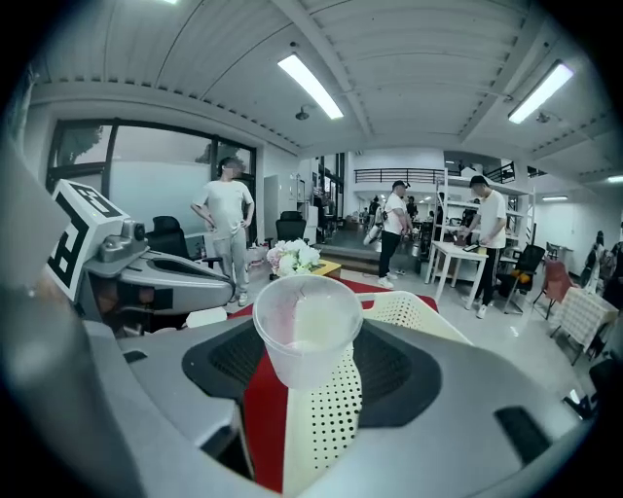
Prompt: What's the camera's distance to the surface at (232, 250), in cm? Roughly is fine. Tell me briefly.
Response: Looking through the camera, the surface at (232, 250) is about 162 centimeters away.

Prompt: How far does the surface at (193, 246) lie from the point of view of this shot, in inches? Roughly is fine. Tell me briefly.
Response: The camera is separated from the surface at (193, 246) by 85 inches.

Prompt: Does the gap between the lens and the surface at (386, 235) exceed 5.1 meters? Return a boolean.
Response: false

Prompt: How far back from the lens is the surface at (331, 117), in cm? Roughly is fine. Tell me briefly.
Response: From the lens, the surface at (331, 117) is about 168 centimeters away.

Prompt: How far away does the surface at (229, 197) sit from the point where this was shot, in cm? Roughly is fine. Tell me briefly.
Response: The surface at (229, 197) has a depth from the camera of 139 centimeters.

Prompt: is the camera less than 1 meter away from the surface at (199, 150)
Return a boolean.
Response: false

